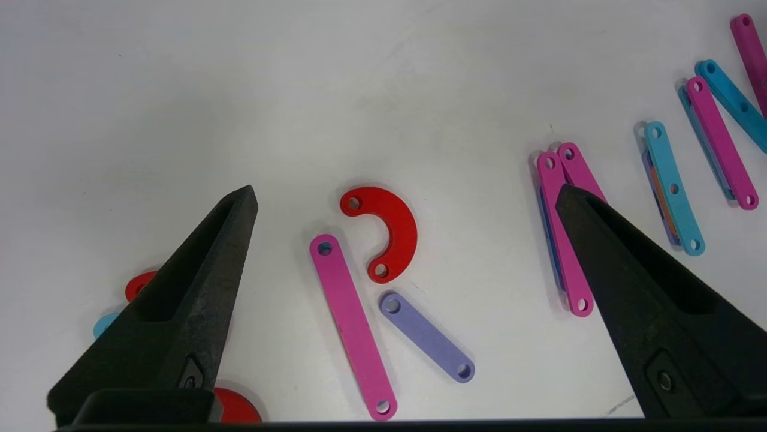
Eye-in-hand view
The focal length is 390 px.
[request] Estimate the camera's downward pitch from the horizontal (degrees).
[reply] 76
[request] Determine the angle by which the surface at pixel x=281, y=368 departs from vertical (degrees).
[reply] 90
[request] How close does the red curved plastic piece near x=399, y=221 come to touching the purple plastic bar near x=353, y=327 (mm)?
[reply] 13
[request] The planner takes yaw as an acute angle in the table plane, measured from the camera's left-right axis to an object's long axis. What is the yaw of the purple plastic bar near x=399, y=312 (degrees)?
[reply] 43
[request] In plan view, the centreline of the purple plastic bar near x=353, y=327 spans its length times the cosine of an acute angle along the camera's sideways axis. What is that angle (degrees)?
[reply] 69
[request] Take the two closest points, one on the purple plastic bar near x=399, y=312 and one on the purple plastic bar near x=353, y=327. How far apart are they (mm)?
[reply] 13
